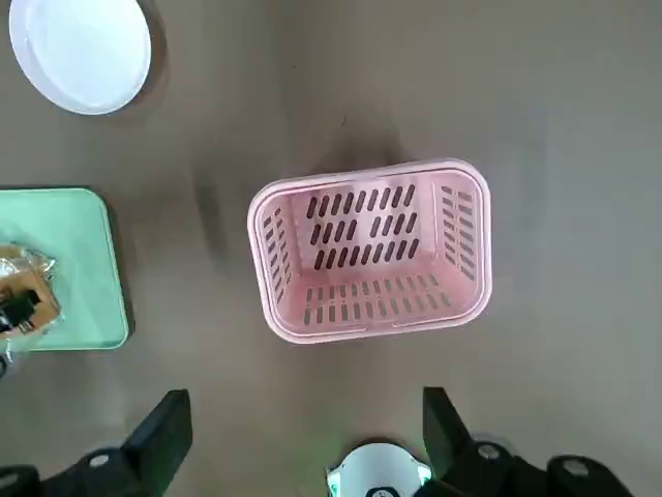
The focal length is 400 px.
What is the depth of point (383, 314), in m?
0.51
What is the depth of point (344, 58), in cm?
54.4
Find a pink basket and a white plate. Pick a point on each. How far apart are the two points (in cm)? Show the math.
Pink basket: pixel (373, 253), depth ≈ 61.9 cm
White plate: pixel (84, 51), depth ≈ 54.4 cm
Offset in the image plane ≈ 49.0 cm
Depth offset = 61.9 − 54.4 = 7.5 cm
Distance = √(offset in the image plane² + depth offset²) = √(49.0² + 7.5²) = 49.6 cm
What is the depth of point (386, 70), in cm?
54.7
